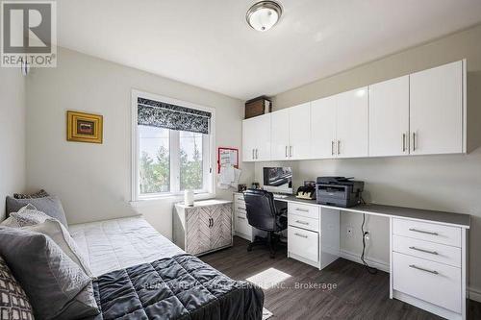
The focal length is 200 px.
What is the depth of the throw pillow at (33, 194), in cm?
196.9
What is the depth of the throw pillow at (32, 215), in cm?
134.3
